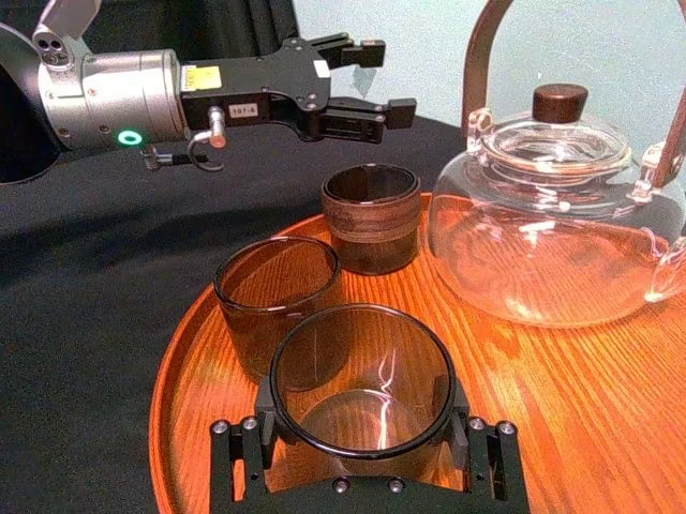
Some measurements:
From where this photo was taken, how far away is the tray at (611, 419)?
From where the picture was taken, the tray at (611, 419) is about 19.3 centimetres away.
Work out how far the surface at (482, 372) is from the camera's viewpoint.
From the look of it, the surface at (482, 372) is 22.4 centimetres from the camera.
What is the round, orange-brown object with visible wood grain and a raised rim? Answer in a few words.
A round wooden tray
How far apart are the surface at (458, 190) and the surface at (151, 426) in real space, point to point?
From the surface at (458, 190) to the surface at (151, 426) it is 20.4 centimetres.
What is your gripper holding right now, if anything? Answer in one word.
Glass
What's the depth of the surface at (301, 181) in this frame?
The surface at (301, 181) lies at roughly 47.2 centimetres from the camera.
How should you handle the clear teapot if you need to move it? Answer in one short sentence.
Lift it gently by its overhead handle and keep it level, since it looks breakable.
